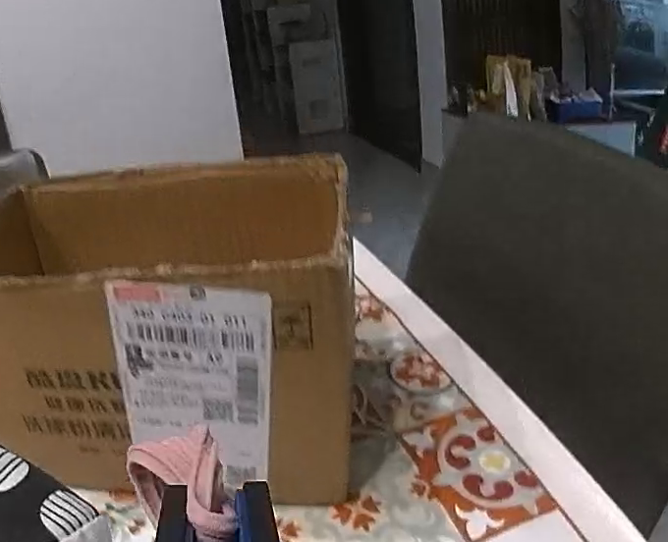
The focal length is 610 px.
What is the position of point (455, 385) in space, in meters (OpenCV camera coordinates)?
(0.085, 0.077, 0.410)

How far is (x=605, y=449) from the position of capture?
0.394m

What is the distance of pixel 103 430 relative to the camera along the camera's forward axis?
29.6 cm

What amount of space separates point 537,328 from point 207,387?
306mm

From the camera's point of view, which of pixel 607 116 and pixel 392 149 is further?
pixel 392 149

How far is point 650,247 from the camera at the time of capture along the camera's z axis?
39.3 centimetres

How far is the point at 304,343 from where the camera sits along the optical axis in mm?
262

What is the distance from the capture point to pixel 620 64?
270.1 cm

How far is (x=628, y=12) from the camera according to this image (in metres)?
2.627

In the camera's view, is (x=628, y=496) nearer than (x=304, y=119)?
Yes

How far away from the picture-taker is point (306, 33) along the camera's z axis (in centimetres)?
369.4

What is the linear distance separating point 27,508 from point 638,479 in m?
0.381

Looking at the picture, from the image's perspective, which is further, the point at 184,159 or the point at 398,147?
the point at 398,147

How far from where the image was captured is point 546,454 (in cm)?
34.2

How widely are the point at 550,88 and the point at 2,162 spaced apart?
2.395 m

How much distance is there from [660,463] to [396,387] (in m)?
0.195

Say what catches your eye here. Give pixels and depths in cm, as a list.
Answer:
- folded pink cloth [194,480]: 10.9 cm
- open cardboard box [144,343]: 26.6 cm
- white table [499,530]: 29.9 cm

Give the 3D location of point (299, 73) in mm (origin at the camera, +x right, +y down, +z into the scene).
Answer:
(-174, -1197, 3540)
